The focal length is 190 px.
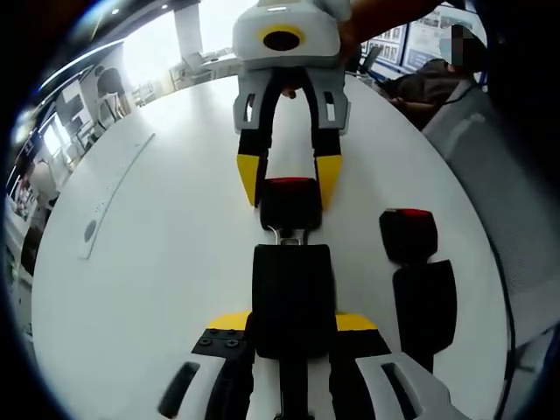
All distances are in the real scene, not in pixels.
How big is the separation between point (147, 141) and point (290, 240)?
1.257 feet

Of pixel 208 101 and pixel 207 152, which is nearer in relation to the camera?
pixel 207 152

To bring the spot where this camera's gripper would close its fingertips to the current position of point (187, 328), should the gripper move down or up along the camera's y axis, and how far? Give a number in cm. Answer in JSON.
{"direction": "down", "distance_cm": 2.5}

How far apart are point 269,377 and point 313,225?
13.1 centimetres

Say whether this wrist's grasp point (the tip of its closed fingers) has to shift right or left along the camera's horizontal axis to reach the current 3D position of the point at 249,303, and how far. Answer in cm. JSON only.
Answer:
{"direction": "left", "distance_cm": 3.3}

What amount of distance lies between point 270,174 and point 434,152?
0.964 feet

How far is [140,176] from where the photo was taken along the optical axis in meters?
0.217

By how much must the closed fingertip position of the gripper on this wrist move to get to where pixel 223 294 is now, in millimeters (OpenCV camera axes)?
(-55, -3, 17)

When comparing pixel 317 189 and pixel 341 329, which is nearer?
pixel 341 329

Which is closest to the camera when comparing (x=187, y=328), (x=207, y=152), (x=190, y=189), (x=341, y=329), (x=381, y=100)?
(x=341, y=329)

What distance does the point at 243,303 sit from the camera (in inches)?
5.08

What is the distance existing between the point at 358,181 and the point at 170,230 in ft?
0.685

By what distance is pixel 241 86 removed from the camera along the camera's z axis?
0.408 feet

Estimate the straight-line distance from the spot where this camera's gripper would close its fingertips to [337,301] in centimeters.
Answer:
3.5

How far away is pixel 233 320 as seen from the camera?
8.9 cm

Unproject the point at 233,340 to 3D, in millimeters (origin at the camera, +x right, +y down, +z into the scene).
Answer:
(-26, 53, 70)

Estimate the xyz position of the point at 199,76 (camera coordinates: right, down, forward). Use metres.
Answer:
(-1.065, -1.749, 1.478)

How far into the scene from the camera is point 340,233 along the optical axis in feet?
0.523

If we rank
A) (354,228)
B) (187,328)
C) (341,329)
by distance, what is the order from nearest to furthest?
(341,329) → (187,328) → (354,228)

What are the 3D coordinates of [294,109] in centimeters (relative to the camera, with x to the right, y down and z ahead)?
(1.0, -21.0, 29.5)

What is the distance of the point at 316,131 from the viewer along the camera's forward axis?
0.134 metres

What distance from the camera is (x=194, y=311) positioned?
124mm

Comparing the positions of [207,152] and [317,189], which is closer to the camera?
[317,189]

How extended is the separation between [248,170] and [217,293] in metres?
0.104

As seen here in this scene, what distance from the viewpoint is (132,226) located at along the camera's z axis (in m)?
0.167

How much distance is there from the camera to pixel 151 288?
0.131 meters
